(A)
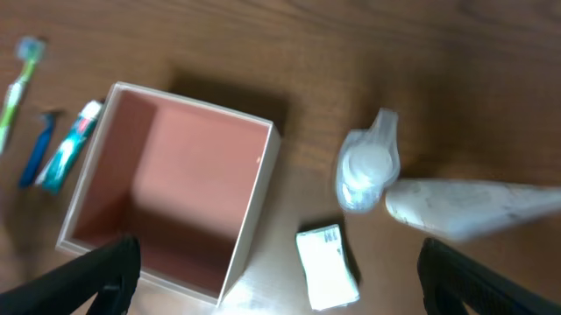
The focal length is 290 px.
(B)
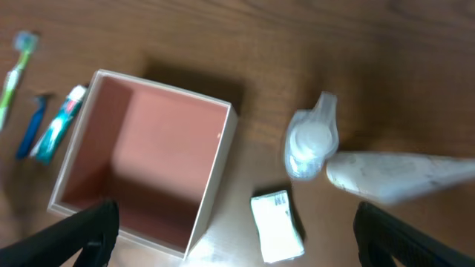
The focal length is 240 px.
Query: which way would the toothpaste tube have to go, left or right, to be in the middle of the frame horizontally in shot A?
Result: Right.
